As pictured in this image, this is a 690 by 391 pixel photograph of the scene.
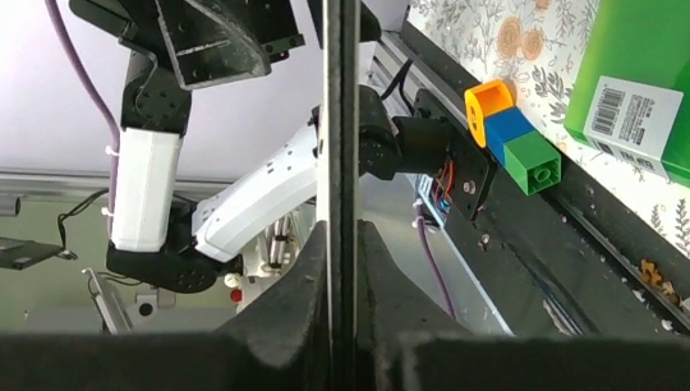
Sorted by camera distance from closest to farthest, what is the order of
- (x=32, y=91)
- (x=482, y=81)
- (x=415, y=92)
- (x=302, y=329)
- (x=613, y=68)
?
1. (x=302, y=329)
2. (x=613, y=68)
3. (x=482, y=81)
4. (x=415, y=92)
5. (x=32, y=91)

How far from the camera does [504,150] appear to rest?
1.582ft

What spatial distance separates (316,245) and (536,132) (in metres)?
0.401

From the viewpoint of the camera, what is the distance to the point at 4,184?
856 mm

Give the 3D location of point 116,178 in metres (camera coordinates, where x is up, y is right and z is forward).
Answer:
(0.018, -0.228, 0.552)

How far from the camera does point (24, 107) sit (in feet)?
2.618

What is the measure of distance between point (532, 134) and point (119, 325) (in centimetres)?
69.2

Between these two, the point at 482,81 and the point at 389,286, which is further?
the point at 482,81

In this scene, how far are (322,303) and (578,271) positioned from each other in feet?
1.245

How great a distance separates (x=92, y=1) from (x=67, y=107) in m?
0.462

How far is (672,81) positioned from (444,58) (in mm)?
343

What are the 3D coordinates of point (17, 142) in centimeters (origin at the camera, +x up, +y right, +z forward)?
(8.0, -49.3, 82.7)

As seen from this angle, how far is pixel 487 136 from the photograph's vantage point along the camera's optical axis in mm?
514

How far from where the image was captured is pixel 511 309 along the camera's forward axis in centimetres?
49.4

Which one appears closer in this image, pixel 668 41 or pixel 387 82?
pixel 668 41

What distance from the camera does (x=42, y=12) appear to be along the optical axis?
72.6 cm

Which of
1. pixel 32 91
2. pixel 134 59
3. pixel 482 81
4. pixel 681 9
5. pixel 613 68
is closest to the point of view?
pixel 681 9

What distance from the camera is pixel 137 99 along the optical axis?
0.463 m

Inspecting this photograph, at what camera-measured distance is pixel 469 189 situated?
55.3 centimetres

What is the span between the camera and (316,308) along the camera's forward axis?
8.5 cm

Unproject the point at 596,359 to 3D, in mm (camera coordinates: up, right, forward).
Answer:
(-10, 15, 33)

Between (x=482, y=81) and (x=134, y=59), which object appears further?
(x=482, y=81)

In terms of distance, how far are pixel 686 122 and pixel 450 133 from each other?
0.297 m
